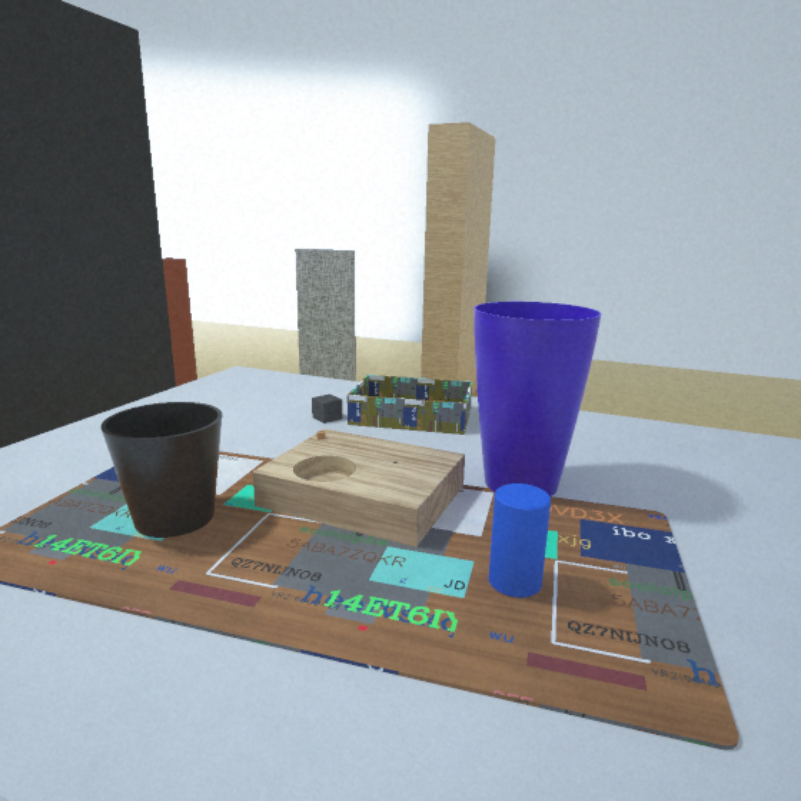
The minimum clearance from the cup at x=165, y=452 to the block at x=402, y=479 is 0.026 meters.
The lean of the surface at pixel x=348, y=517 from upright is 0°.
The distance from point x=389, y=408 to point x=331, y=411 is 0.070 meters.
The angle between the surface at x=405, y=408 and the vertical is 0°.
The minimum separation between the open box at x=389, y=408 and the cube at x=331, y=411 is 0.011 meters.
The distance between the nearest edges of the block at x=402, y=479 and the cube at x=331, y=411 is 0.103 meters.
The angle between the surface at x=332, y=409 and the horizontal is 89°.
